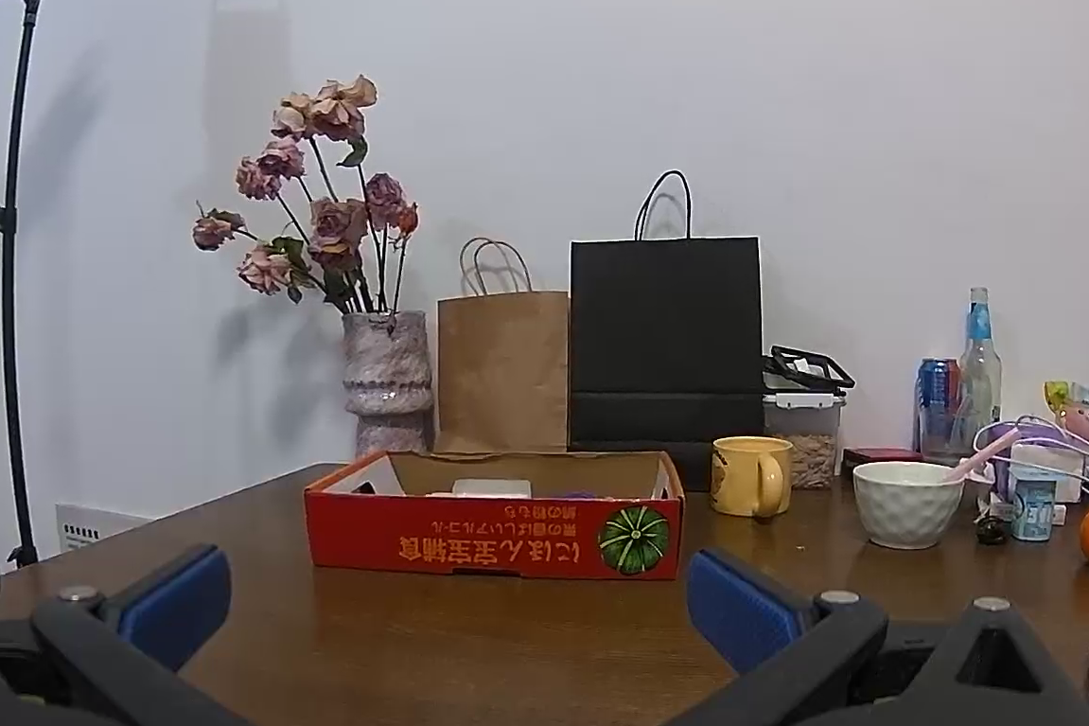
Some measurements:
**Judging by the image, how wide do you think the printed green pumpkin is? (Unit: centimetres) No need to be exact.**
6 centimeters

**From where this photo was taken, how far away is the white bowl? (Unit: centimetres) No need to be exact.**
55 centimeters

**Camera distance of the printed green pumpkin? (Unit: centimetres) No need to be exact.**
56 centimeters

